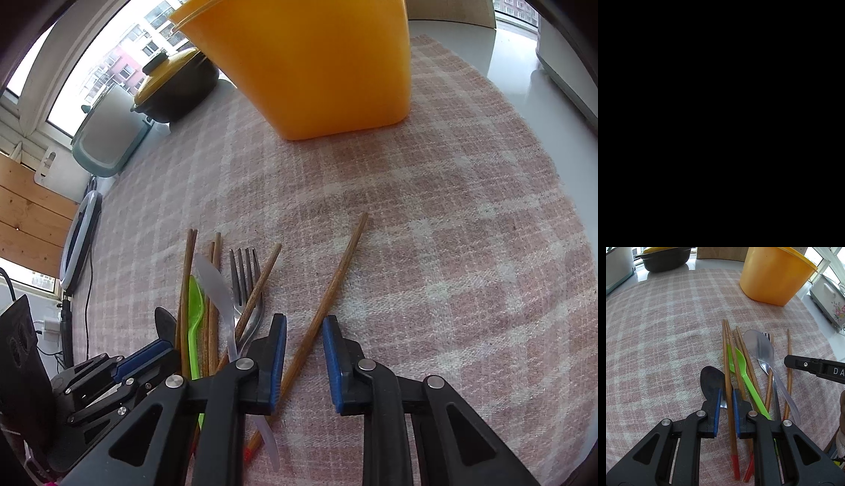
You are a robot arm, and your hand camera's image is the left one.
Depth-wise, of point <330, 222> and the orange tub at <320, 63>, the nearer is the orange tub at <320, 63>.
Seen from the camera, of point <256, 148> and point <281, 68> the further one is point <256, 148>.
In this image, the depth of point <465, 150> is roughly one hundred twenty-three millimetres.
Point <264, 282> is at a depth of one hundred forty-two millimetres.
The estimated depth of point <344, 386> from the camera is sixty-three millimetres.
